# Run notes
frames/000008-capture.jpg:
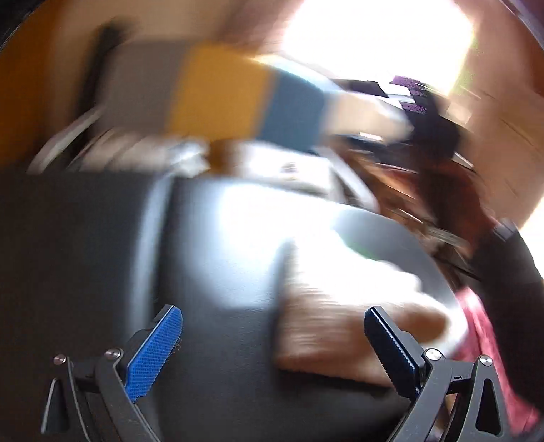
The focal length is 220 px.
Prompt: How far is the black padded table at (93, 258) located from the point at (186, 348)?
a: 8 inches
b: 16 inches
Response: a: 8 inches

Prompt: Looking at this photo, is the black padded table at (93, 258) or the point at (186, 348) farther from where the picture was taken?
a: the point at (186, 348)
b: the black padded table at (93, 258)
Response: b: the black padded table at (93, 258)

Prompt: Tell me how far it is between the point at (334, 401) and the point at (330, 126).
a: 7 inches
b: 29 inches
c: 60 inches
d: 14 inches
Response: c: 60 inches

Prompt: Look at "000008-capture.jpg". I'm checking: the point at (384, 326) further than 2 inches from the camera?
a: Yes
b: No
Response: a: Yes

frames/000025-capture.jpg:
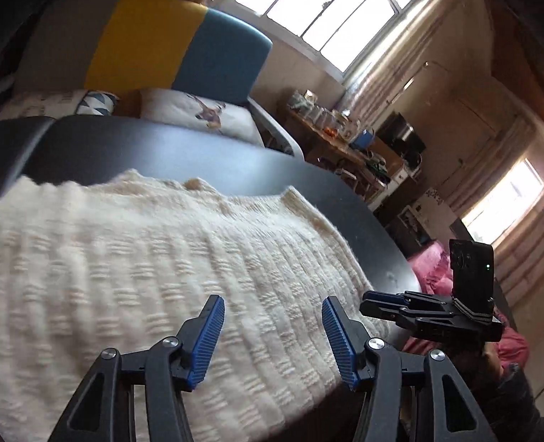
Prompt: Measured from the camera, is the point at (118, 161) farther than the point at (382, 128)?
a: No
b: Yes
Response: a: No

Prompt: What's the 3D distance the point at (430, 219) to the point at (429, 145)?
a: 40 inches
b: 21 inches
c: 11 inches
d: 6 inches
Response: a: 40 inches

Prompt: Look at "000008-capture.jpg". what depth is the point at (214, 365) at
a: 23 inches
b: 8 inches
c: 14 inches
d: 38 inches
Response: b: 8 inches

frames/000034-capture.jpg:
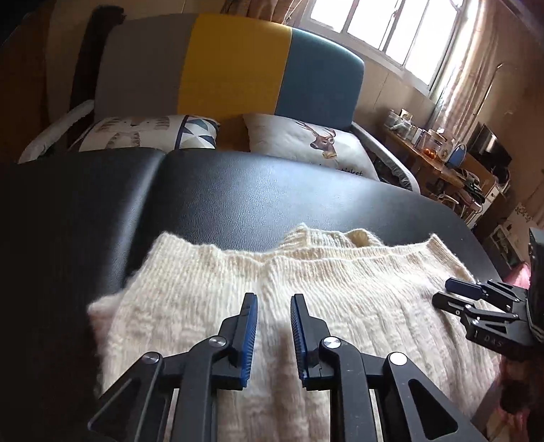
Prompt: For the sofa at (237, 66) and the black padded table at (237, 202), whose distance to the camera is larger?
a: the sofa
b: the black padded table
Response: a: the sofa

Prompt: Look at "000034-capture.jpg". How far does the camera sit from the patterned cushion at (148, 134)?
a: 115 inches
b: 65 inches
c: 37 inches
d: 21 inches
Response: d: 21 inches

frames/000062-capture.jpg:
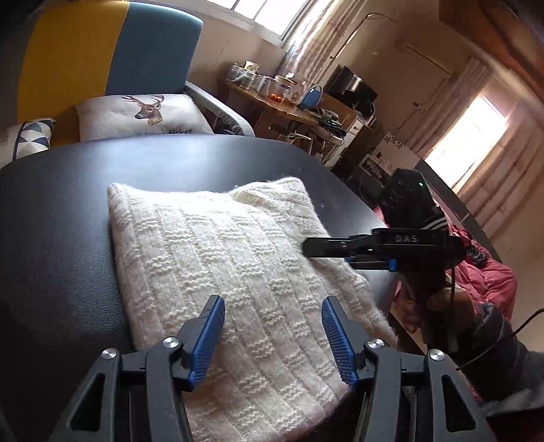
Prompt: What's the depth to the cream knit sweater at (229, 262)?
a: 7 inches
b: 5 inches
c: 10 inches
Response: a: 7 inches

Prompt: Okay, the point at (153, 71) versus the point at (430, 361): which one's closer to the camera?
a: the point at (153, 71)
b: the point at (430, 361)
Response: b: the point at (430, 361)

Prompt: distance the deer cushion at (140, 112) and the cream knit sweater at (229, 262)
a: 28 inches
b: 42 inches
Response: a: 28 inches

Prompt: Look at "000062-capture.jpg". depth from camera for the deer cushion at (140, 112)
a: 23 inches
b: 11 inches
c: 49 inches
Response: a: 23 inches

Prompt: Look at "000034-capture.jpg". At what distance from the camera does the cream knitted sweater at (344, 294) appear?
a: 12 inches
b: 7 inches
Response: b: 7 inches

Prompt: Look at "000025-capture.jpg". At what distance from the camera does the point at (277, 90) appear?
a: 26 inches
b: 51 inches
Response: b: 51 inches

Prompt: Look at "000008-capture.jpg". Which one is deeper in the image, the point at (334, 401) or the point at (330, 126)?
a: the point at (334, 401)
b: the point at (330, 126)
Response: b: the point at (330, 126)

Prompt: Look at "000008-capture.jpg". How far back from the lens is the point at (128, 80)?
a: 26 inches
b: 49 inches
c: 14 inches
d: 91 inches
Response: a: 26 inches

